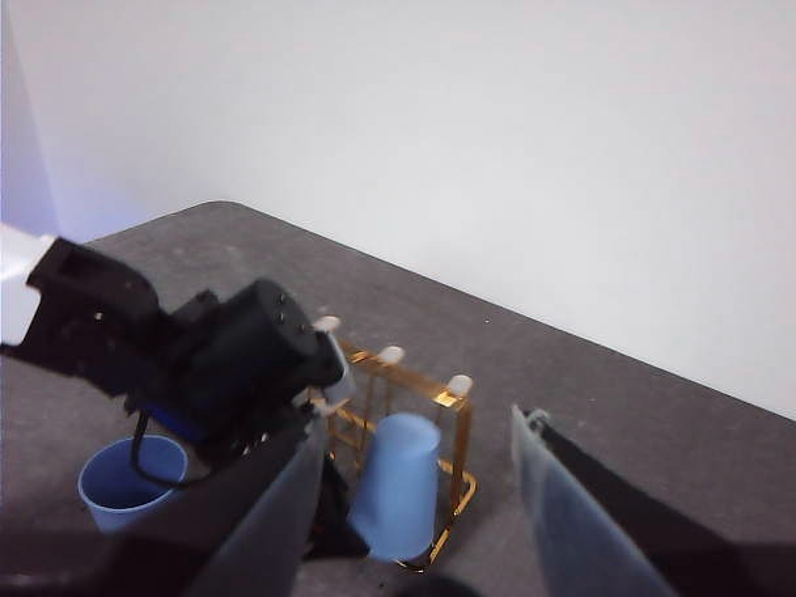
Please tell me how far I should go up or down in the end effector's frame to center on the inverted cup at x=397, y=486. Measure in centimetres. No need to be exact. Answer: 25cm down
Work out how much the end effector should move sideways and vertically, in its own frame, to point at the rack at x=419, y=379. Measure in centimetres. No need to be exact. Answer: 1cm left / 17cm down
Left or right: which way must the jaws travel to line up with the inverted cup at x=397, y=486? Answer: left
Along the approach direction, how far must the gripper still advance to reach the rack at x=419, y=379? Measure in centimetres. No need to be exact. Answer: 37cm
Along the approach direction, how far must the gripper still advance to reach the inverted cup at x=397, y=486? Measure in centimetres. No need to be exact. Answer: 31cm
